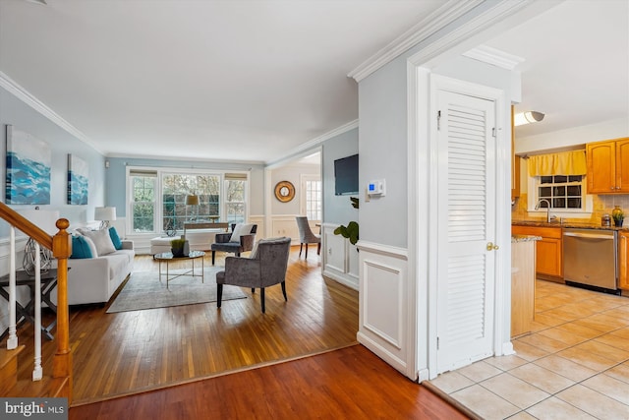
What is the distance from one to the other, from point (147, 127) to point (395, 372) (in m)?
4.71

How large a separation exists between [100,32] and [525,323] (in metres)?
4.14

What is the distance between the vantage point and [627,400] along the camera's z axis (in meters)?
1.96

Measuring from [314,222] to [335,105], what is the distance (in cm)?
599

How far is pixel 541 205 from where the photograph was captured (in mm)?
5605

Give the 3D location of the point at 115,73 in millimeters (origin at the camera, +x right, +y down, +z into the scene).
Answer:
(-1773, -1217, 2824)

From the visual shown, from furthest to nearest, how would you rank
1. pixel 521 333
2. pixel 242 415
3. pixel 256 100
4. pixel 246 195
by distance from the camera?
pixel 246 195
pixel 256 100
pixel 521 333
pixel 242 415

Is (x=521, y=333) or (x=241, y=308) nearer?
(x=521, y=333)

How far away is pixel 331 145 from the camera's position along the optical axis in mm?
5160

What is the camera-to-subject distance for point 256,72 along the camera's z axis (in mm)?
2822

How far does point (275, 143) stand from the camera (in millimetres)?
6020

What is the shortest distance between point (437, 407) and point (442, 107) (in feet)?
6.39

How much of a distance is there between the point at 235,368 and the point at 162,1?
2446 millimetres

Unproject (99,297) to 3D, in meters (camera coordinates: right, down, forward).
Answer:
(-2.46, 1.00, 3.64)

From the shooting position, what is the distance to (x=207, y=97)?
351 centimetres

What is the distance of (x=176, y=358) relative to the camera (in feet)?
8.14

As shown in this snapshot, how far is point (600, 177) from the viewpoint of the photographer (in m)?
4.61

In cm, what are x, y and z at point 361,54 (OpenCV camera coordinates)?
(37, -122, 249)

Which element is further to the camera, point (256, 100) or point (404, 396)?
point (256, 100)

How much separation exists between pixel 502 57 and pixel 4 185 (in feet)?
14.9

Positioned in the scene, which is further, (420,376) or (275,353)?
(275,353)

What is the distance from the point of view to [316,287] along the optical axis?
183 inches

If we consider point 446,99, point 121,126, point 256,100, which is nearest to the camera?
point 446,99
